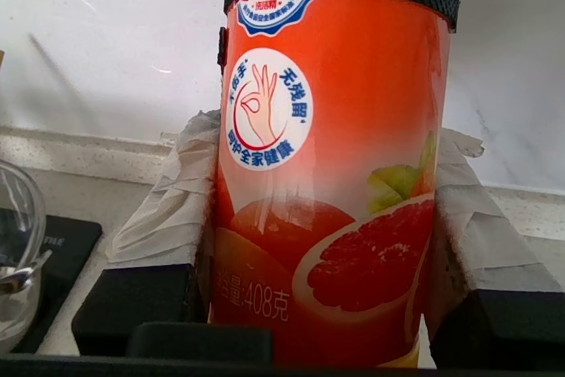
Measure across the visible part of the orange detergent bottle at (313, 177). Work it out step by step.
Physical size ≈ 5.1 cm
Opposite edges: (218, 170), (434, 186)
Size in pixels = √((434 − 218)² + (186 − 170)²) = 217 px
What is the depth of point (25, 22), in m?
0.34
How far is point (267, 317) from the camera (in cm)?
9.4
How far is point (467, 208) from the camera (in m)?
0.10
